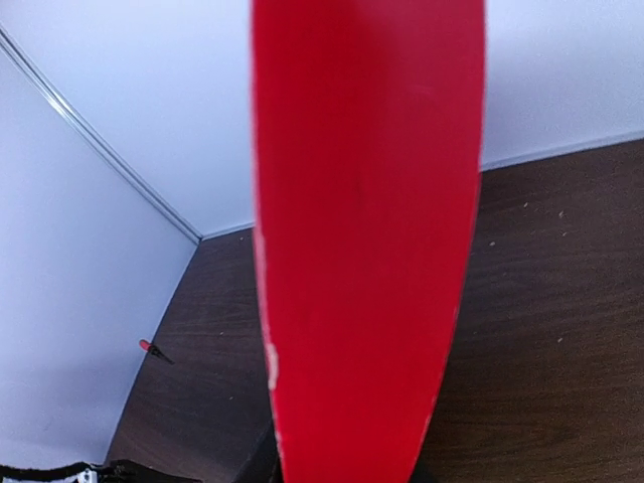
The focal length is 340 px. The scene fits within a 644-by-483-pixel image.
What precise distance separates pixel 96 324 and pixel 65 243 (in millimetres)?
210

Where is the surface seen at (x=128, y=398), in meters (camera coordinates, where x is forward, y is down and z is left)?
(0.672, 0.388, 0.484)

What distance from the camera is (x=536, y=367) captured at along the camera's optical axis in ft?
1.014

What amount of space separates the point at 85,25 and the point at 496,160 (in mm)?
886

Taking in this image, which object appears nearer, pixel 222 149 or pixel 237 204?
pixel 222 149

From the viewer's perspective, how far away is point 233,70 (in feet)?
1.830

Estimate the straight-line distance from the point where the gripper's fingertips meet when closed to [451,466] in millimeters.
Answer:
304

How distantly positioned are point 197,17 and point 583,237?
696 mm

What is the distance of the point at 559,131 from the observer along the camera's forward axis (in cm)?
47.0

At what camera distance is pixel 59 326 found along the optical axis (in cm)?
59.8

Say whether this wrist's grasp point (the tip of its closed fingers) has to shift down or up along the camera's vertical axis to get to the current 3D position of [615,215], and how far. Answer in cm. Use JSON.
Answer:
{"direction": "up", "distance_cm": 8.7}

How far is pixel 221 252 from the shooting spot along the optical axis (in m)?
0.842

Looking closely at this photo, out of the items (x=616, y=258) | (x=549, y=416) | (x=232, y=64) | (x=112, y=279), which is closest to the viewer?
(x=549, y=416)

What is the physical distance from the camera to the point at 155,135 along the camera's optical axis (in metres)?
0.717

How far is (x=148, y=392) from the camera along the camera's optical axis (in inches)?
25.14

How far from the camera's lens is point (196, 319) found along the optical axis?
28.09 inches

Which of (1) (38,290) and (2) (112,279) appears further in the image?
(2) (112,279)

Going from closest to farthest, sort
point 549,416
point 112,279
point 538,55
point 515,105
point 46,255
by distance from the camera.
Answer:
point 549,416 → point 538,55 → point 515,105 → point 46,255 → point 112,279

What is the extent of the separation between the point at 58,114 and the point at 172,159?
0.364 meters

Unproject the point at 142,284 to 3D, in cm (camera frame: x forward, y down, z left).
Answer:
(81.5, 11.9, 49.2)

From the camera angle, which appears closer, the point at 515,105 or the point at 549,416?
the point at 549,416

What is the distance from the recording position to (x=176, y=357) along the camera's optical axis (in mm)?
666

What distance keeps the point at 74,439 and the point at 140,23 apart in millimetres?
907

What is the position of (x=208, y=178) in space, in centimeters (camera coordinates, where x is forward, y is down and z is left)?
(78.8, -14.8, 28.7)

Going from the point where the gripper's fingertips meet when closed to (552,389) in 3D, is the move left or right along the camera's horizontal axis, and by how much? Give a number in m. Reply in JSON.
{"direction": "right", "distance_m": 0.238}

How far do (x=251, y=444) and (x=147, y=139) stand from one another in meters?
0.705

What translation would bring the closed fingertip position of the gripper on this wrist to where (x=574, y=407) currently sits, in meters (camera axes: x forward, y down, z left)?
(0.166, 0.118, -0.253)
